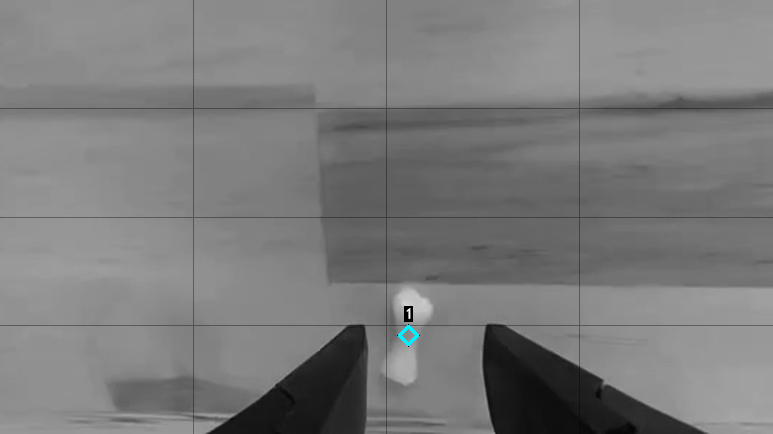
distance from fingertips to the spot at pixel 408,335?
approx. 11 millimetres
